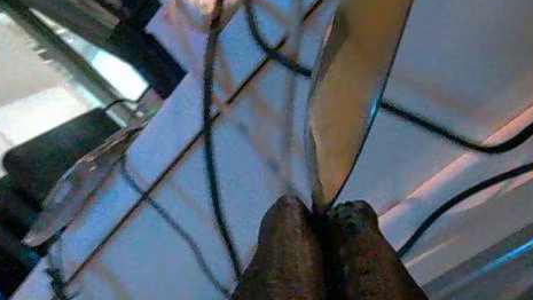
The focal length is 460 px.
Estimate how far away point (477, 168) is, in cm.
33.8
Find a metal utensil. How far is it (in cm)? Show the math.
Position in the image: (359, 53)
Endpoints: (326, 43), (390, 64)
Size in pixels = sqrt((390 - 326)^2 + (64 - 43)^2) = 67 px
Real size ≈ 1.4 cm
Depth = focal length * real size / size in pixels = 460 * 1.4 / 67 = 9.6 cm
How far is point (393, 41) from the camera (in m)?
0.088
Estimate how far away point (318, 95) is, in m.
0.094
